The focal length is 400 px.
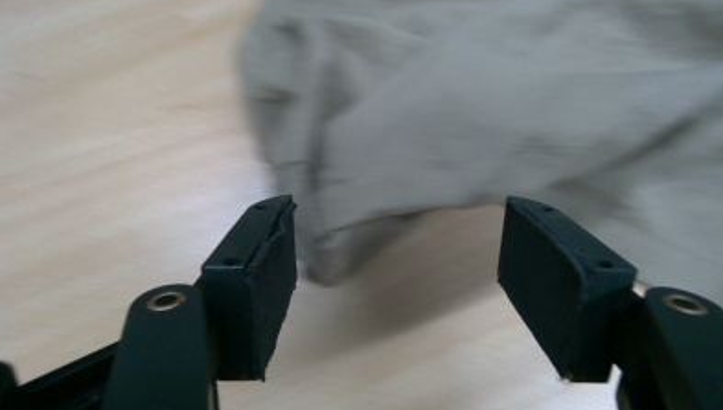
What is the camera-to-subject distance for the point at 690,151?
200mm

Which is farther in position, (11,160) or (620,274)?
(11,160)

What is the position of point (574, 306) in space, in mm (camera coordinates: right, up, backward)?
(39, -18, -73)

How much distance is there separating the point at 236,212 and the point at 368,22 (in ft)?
0.426

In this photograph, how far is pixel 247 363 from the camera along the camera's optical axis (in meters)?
0.073

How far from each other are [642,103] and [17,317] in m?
0.328

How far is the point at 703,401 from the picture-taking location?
0.049 metres

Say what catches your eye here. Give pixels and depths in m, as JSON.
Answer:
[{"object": "shorts", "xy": [523, 120], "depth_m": 0.203}]

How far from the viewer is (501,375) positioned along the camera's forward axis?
0.167 meters

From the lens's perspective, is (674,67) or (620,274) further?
(674,67)

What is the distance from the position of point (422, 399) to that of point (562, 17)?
215 mm

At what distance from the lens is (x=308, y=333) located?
178mm

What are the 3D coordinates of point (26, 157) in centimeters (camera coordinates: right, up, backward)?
(-18.6, 2.7, -21.7)

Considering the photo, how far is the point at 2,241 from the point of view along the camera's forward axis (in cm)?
20.3

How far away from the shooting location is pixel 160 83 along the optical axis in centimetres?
22.6

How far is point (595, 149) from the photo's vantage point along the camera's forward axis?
0.649 ft

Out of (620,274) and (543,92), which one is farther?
(543,92)

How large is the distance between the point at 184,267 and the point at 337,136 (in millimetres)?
99
